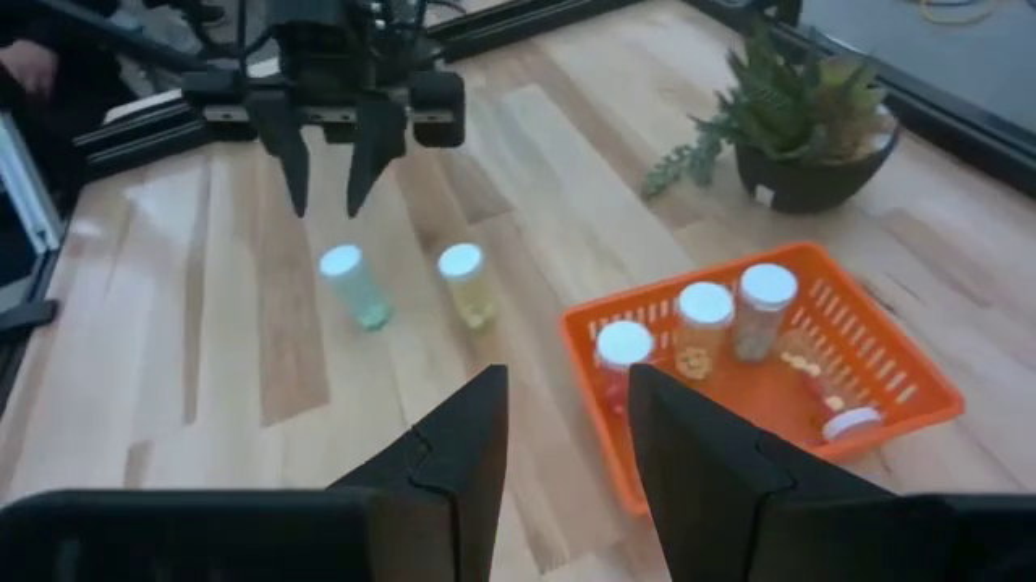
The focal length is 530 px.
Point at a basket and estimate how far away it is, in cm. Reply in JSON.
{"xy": [883, 372], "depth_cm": 25.6}
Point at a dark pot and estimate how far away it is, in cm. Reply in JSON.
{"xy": [797, 188], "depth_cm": 35.0}
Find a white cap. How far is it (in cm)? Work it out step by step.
Pixel: (768, 285)
Edge pixels: (740, 286), (797, 286)
Size in the image = 797 − 740 = 57 px
Real size ≈ 2.7 cm
Distance = focal length × real size / size in the image = 530 × 2.7 / 57 = 25.1 cm
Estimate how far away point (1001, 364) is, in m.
0.287
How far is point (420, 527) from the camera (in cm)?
4.6
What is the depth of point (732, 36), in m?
0.563
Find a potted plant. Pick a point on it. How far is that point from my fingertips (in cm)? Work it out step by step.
Where the fingertips would meet: at (570, 382), depth ≈ 10.9 cm
Potted plant: at (803, 120), depth ≈ 31.9 cm
Forward = object depth − fingertip depth = 31.9 − 10.9 = 21.0 cm
Right of the fingertips ≈ 16.4 cm
Down from the fingertips ≈ -12.5 cm
Straight-line distance = √(forward² + right² + down²) = √(21.0² + 16.4² + (-12.5)²) = 29.4 cm
